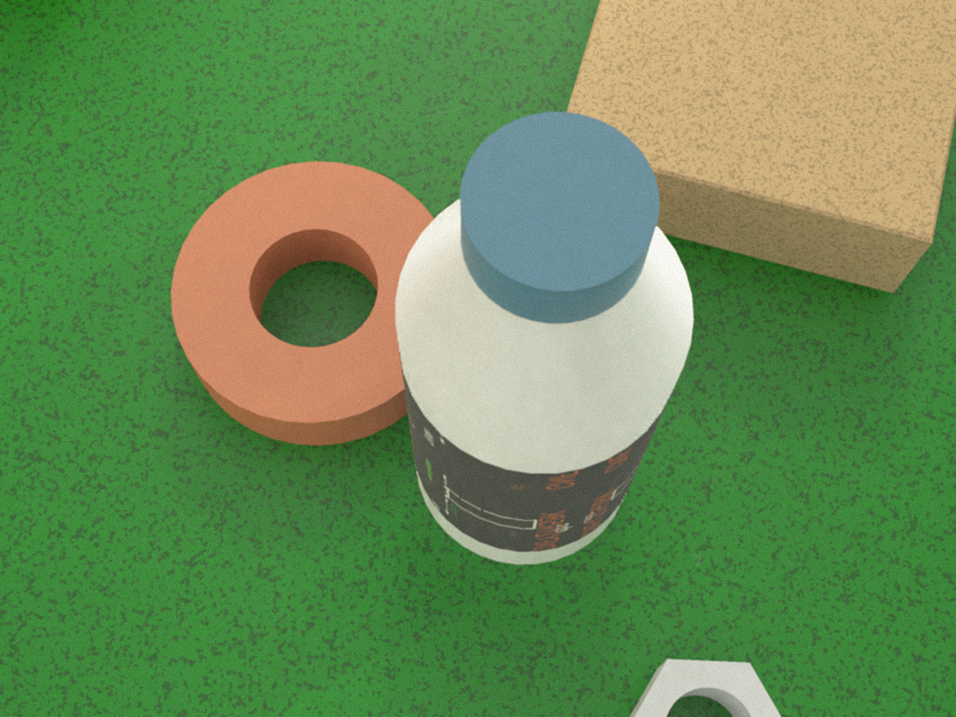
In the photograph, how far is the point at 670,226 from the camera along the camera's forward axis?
34.5 cm

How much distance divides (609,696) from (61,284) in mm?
176

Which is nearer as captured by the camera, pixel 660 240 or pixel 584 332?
pixel 584 332

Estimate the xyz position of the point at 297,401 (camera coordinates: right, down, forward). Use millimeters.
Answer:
(-43, 10, 314)

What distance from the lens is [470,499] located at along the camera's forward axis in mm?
272

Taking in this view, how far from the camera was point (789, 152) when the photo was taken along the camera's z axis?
0.323 meters

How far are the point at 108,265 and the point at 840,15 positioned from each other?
0.662 ft

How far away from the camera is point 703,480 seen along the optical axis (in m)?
0.327

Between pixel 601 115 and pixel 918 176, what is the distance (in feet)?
0.260

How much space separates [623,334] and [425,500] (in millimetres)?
120

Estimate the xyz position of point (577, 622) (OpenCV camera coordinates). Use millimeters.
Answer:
(24, 64, 315)

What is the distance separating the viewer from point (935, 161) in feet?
1.057

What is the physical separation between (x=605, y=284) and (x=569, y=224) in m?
0.011

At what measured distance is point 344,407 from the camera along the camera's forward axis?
313 mm

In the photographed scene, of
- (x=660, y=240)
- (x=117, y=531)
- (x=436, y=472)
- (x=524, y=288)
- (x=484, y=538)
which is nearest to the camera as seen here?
(x=524, y=288)

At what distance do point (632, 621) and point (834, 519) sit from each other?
0.187 feet

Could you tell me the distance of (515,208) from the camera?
195 mm

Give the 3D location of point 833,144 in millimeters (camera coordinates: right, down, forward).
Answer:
(88, -53, 324)

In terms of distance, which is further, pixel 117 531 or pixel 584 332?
pixel 117 531

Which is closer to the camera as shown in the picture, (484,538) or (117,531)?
(484,538)

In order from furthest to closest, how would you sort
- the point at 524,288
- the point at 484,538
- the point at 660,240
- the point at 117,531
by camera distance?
the point at 117,531 > the point at 484,538 > the point at 660,240 > the point at 524,288

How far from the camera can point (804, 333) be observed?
34.1cm

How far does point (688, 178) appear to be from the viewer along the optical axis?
0.321m
